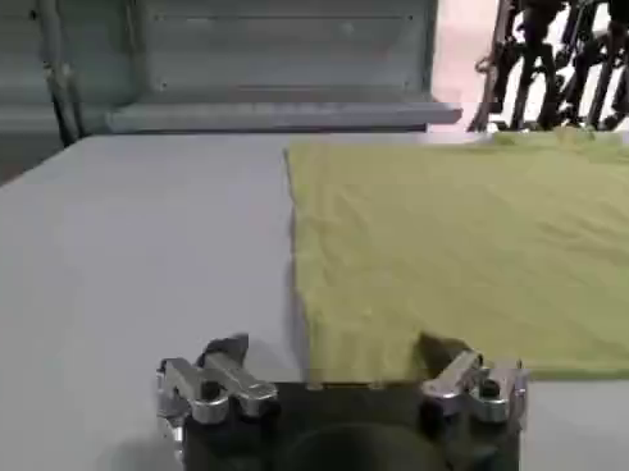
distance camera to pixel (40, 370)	204 mm
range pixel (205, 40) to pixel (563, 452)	1408 mm
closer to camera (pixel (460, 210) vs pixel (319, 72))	pixel (460, 210)
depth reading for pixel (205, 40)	1312 mm
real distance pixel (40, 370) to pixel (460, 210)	330 mm
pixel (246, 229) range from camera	344 mm
